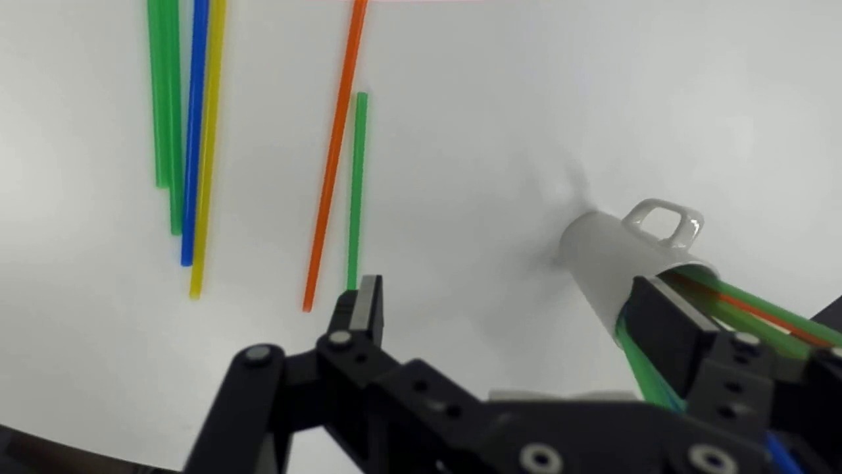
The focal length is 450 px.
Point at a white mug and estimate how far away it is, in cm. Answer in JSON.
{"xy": [608, 253], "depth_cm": 35.1}
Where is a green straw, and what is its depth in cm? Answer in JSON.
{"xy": [356, 191], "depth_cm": 34.9}
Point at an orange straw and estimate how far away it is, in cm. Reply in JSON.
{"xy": [335, 145], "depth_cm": 32.7}
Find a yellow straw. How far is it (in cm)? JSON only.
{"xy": [208, 151], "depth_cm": 31.0}
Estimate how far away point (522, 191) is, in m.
0.382
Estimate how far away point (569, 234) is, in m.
0.404
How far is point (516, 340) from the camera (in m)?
0.468
